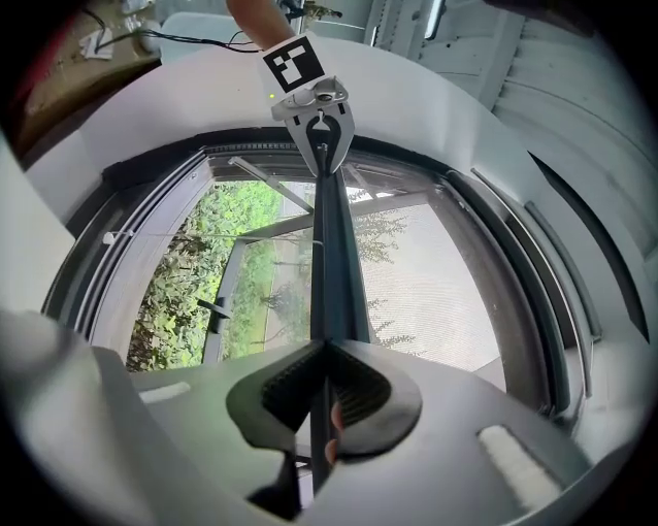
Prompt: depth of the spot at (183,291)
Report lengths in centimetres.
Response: 41.0

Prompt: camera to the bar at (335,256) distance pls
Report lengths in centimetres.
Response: 14.5

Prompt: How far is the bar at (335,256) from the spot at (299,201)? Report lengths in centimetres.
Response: 43.0

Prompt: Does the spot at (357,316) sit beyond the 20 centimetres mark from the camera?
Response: No

